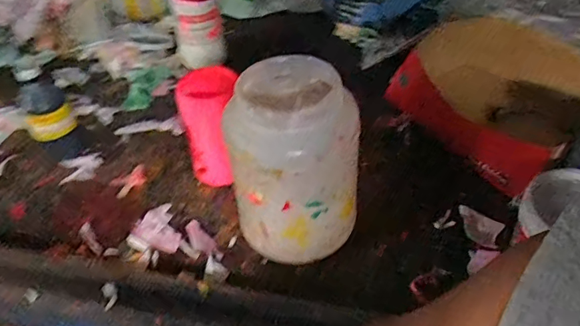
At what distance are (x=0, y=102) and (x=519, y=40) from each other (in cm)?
99.0

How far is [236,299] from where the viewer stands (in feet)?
2.02

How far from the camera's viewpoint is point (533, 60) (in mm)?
865

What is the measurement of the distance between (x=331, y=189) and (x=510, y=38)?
47.0 centimetres

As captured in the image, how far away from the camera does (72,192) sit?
2.608 ft

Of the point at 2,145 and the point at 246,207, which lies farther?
the point at 2,145

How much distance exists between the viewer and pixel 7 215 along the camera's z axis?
783 mm

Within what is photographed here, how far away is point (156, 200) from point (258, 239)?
22.3 centimetres

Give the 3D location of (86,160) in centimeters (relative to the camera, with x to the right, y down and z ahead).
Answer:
(-34.4, -0.5, 84.0)

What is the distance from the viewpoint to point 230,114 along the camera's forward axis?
544 millimetres

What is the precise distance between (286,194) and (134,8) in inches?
32.26

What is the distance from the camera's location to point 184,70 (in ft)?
3.40

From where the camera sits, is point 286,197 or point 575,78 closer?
point 286,197

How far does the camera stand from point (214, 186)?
0.78m

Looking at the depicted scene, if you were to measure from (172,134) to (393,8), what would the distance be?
52.4cm

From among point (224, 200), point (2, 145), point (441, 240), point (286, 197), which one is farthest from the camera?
point (2, 145)

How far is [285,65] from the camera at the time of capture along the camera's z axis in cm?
60.3

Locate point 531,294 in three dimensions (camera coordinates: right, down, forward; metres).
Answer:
(0.119, 0.065, 0.244)

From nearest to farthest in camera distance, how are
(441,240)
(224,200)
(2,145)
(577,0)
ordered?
(441,240) < (224,200) < (2,145) < (577,0)

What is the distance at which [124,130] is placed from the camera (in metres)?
0.91

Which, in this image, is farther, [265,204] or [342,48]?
[342,48]

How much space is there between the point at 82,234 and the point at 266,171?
0.34m

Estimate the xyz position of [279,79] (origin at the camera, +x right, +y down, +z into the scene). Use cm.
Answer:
(-1.3, -10.5, 62.3)
